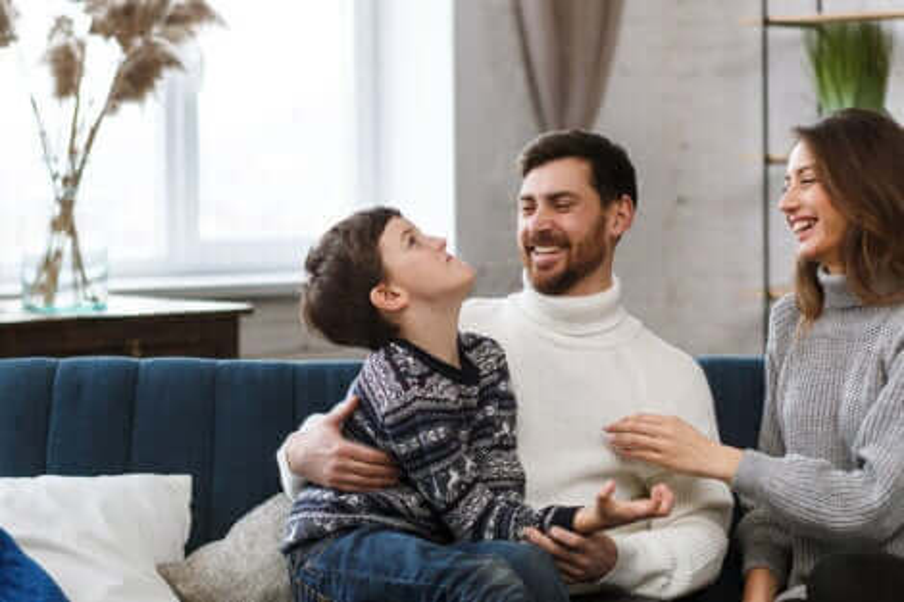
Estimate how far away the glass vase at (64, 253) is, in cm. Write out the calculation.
Endpoints: (62, 202), (62, 312)
Actual span ≈ 27.4 cm
Span in pixels = 312 - 202 = 110 px
Focal length ≈ 1490 px
Distance = focal length * actual span / span in pixels = 1490 * 27.4 / 110 = 371.1 cm
